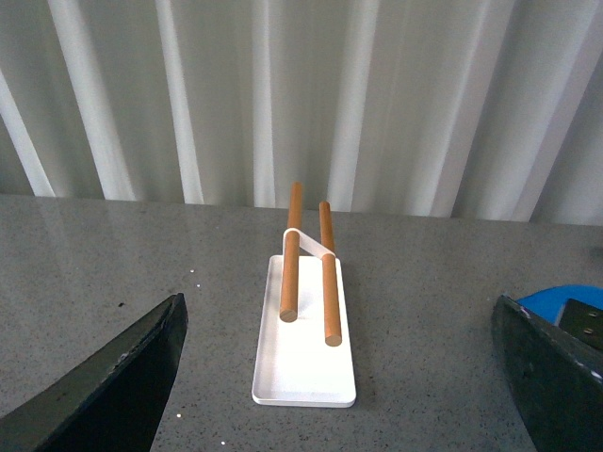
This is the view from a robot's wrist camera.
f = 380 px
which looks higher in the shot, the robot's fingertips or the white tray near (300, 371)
the robot's fingertips
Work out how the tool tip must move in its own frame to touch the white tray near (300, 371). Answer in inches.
left 0.4 in, down 10.6 in and forward 7.9 in
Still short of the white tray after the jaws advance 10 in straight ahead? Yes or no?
no
